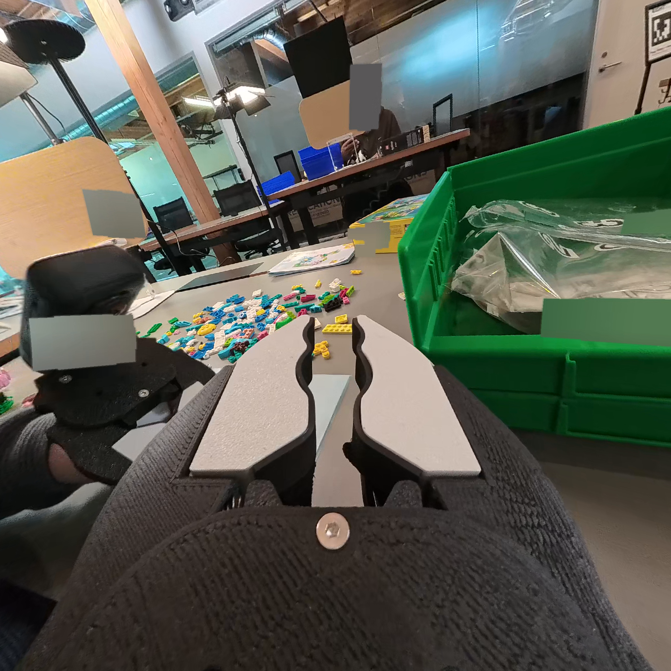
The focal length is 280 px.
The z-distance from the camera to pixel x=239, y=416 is 0.075m.
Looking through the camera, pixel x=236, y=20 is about 3.036m away.
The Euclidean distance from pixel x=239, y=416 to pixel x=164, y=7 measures 4.908m.
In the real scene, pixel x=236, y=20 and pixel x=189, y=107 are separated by 1.263m, point to point.
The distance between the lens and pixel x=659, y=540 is 0.119m.
